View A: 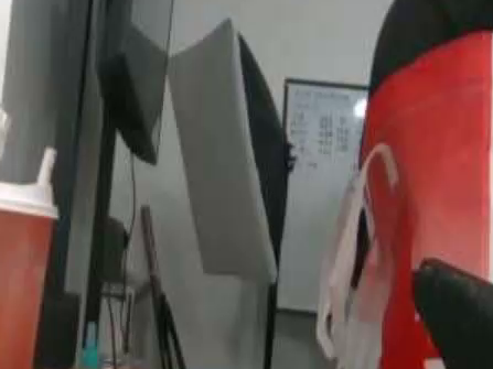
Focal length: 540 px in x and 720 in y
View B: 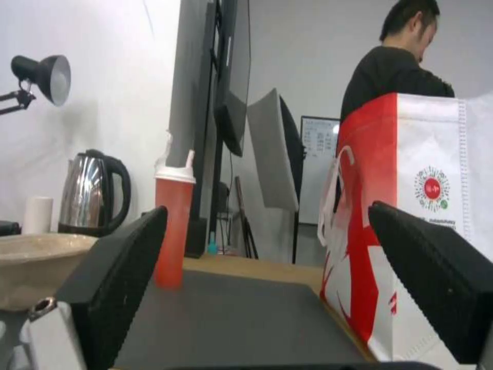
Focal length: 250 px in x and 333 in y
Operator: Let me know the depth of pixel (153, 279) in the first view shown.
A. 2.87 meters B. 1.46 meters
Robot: A. 2.87 meters
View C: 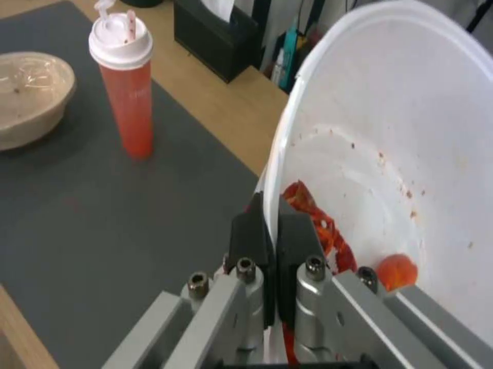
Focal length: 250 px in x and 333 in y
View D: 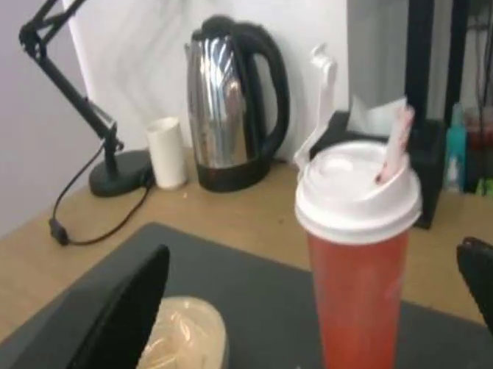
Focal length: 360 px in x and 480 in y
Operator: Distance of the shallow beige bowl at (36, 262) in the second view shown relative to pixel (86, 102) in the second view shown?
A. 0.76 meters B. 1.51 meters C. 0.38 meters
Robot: A. 0.76 meters
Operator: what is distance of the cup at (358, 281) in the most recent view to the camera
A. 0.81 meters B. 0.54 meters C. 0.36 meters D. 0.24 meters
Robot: D. 0.24 meters
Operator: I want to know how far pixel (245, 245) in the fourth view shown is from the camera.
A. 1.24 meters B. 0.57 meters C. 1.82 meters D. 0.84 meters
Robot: B. 0.57 meters
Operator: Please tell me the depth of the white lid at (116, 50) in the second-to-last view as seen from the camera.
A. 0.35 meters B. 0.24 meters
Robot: A. 0.35 meters
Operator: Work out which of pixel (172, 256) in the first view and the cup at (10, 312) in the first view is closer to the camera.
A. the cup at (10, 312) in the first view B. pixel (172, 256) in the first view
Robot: A. the cup at (10, 312) in the first view
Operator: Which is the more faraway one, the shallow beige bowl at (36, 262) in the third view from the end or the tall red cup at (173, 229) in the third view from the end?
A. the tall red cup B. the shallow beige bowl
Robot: A. the tall red cup
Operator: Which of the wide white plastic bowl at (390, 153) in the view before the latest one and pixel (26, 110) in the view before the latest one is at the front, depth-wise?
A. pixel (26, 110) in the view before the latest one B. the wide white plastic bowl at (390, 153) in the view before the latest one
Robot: B. the wide white plastic bowl at (390, 153) in the view before the latest one
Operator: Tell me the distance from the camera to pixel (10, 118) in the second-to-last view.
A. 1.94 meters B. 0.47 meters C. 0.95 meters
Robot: B. 0.47 meters
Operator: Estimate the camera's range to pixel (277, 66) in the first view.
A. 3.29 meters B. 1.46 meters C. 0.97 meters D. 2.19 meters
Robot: A. 3.29 meters
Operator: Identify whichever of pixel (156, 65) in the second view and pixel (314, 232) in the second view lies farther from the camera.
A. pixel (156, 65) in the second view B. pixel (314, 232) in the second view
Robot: B. pixel (314, 232) in the second view
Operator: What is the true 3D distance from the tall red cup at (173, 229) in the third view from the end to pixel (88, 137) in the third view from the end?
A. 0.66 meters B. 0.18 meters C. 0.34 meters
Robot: A. 0.66 meters
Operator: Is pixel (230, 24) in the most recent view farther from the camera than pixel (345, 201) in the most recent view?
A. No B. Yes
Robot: B. Yes
